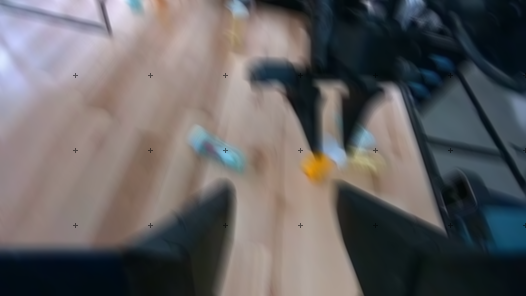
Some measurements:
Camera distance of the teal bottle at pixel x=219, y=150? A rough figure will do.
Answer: about 0.33 m
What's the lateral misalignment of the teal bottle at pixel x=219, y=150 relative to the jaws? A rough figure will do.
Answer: 0.07 m to the left
